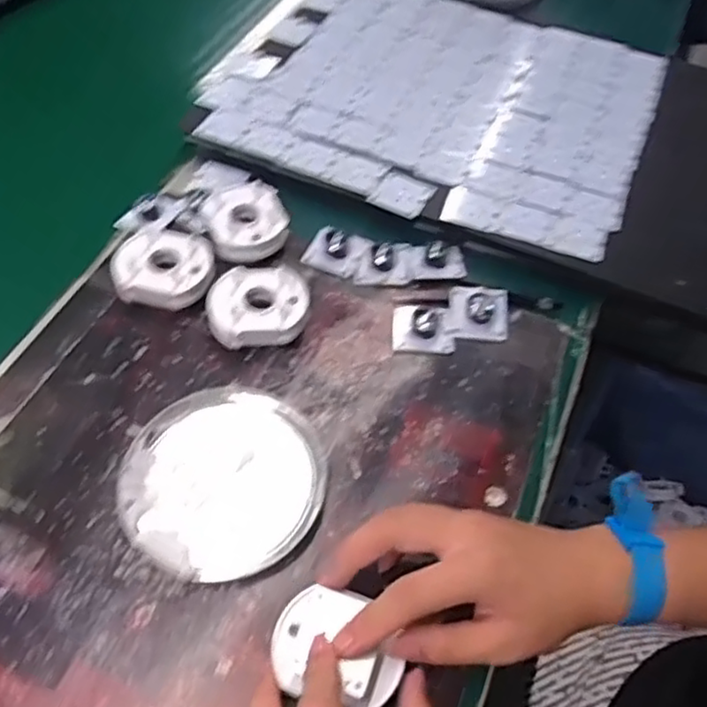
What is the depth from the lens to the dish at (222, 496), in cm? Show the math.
Edges: (116, 484), (326, 484)
Actual span across the line of sight ≈ 13.7 cm
Span in pixels = 326 - 116 = 210 px
Focal length ≈ 680 px
Distance = focal length * actual span / span in pixels = 680 * 13.7 / 210 = 44.4 cm
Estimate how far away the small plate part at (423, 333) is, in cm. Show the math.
Edges: (391, 339), (454, 339)
Actual span across the line of sight ≈ 4.8 cm
Span in pixels = 454 - 391 = 63 px
Distance = focal length * actual span / span in pixels = 680 * 4.8 / 63 = 51.8 cm
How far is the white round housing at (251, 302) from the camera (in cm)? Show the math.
Edges: (205, 306), (310, 306)
Actual span across the line of sight ≈ 7.9 cm
Span in pixels = 310 - 205 = 105 px
Distance = focal length * actual span / span in pixels = 680 * 7.9 / 105 = 51.2 cm
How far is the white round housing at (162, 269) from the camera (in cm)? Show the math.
Edges: (109, 269), (215, 269)
Actual span across the line of sight ≈ 8.3 cm
Span in pixels = 215 - 109 = 106 px
Distance = focal length * actual span / span in pixels = 680 * 8.3 / 106 = 53.2 cm
